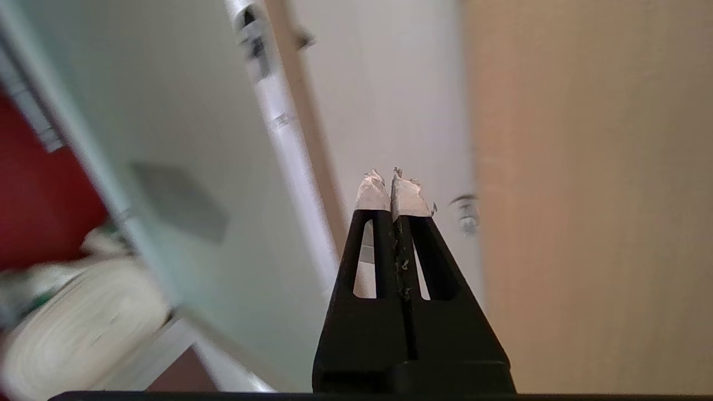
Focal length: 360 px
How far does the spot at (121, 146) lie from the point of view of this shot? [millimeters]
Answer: Around 555 millimeters.
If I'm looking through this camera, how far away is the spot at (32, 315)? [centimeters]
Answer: I'd estimate 61.2 centimeters.
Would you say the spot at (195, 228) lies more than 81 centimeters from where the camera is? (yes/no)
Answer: no
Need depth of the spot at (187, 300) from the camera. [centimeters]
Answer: 72.7 centimeters or so.
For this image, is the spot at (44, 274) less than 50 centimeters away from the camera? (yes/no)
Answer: no
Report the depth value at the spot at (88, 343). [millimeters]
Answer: 676 millimeters from the camera.
